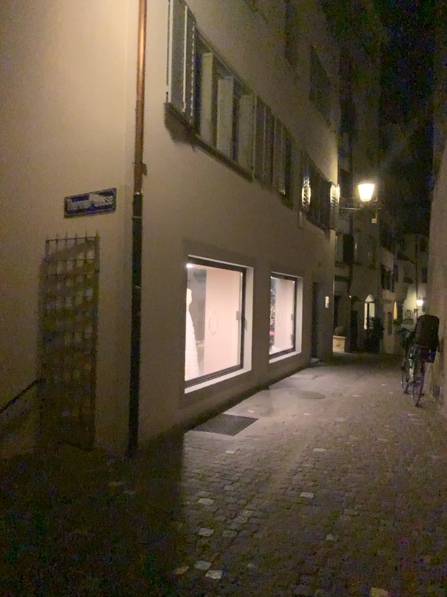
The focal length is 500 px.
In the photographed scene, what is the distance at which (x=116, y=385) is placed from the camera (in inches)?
186

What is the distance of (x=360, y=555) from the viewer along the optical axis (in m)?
3.00

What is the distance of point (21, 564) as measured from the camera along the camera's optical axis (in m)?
2.80

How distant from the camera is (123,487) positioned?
12.9 feet

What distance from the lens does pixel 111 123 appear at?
479 centimetres

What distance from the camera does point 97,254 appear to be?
4.75m

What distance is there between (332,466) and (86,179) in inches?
138

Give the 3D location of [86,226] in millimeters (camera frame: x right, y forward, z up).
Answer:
(-1307, 4758, 629)

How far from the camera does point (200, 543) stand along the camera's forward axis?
3154mm

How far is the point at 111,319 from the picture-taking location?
474 cm

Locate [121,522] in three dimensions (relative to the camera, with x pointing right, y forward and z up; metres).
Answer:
(-0.69, 3.35, -1.55)

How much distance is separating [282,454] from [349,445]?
739mm

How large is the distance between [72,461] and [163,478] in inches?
35.0

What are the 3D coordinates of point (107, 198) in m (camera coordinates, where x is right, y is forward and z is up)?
(-1.10, 4.73, 0.89)

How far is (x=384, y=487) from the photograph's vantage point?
399 cm

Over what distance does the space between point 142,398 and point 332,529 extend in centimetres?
230
